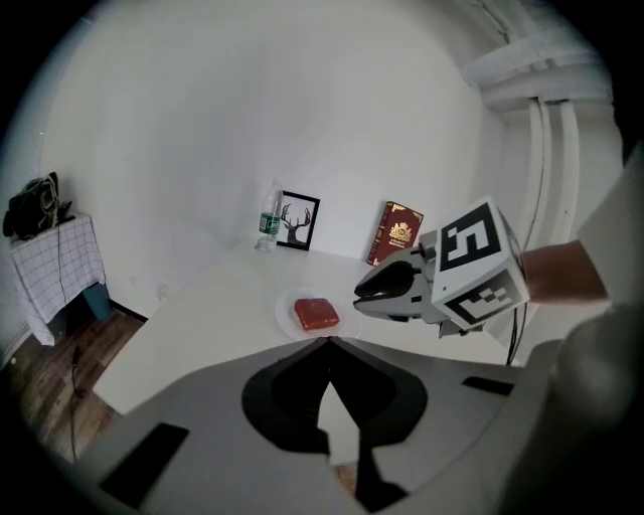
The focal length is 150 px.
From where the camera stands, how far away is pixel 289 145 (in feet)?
1.539

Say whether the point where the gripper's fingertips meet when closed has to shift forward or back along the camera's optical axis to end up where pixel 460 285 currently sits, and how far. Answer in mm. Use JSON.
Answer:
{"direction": "back", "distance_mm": 24}

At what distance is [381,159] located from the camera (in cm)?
52.4

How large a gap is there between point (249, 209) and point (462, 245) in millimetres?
611

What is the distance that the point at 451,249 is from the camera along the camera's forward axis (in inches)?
4.26

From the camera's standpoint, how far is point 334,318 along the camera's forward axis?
0.241 m

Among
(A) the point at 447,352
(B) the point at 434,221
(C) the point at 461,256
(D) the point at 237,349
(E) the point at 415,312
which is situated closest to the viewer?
(C) the point at 461,256

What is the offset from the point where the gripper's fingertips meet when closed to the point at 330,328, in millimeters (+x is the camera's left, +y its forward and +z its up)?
(-2, 129, -63)

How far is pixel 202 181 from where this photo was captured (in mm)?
461

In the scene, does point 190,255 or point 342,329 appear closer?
point 342,329

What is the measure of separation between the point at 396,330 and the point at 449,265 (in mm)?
232

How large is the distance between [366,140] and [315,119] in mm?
210

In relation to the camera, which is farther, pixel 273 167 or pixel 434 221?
pixel 434 221

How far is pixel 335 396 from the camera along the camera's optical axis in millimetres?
144

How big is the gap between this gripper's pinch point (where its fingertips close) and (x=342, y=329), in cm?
15.2

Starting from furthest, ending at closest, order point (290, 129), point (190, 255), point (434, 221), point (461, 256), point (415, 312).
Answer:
point (434, 221), point (190, 255), point (290, 129), point (415, 312), point (461, 256)

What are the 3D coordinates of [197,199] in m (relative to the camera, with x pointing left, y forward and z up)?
(0.505, 0.481, 0.237)

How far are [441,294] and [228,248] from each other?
669 mm

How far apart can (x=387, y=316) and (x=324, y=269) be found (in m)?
0.316

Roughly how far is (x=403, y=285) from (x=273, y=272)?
0.980 ft

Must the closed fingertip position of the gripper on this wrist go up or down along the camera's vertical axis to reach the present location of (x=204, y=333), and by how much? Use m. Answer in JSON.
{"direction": "down", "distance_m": 0.051}

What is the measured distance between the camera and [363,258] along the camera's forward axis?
66.0 centimetres

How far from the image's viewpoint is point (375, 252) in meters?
0.612

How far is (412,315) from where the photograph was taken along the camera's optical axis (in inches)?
5.69

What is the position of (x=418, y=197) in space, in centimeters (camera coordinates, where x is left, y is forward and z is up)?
(-42.2, 59.5, 27.6)

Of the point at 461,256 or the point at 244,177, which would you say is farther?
the point at 244,177

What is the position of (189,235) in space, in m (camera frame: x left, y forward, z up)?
(0.576, 0.522, 0.098)
